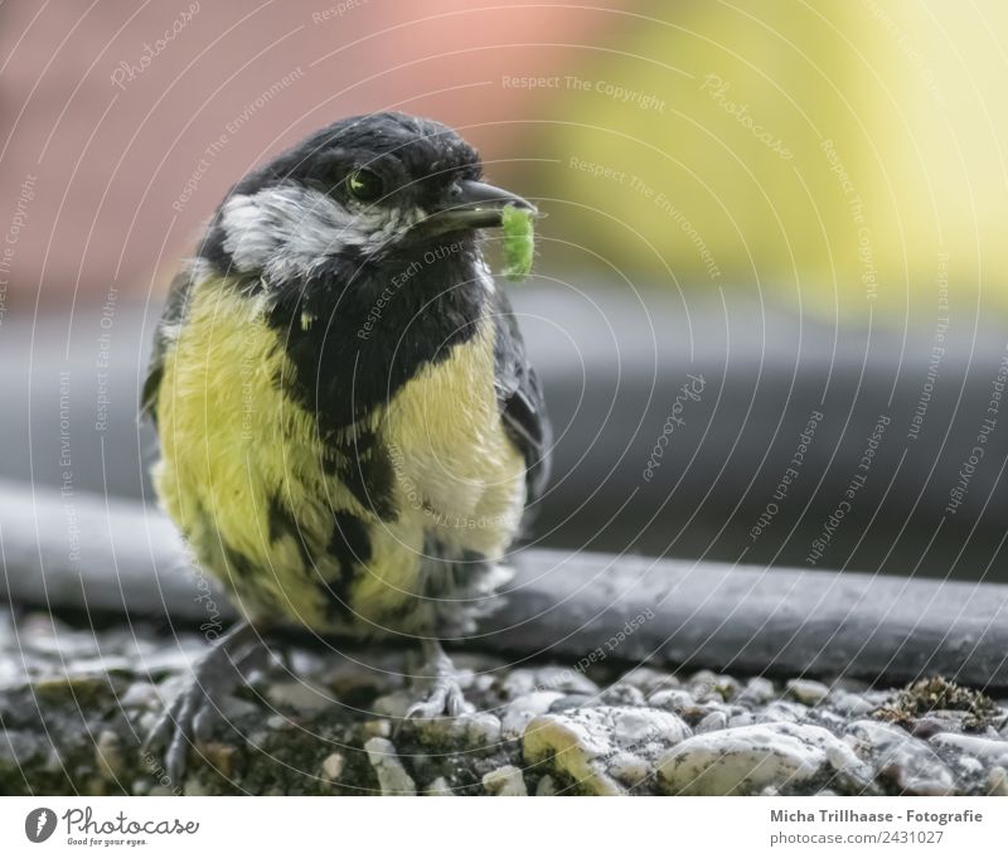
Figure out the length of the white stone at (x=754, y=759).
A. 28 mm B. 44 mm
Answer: A
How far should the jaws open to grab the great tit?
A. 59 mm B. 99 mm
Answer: A
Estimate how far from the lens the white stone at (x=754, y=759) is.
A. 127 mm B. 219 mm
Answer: B
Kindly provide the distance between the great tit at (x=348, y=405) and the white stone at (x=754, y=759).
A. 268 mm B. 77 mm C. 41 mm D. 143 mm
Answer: B
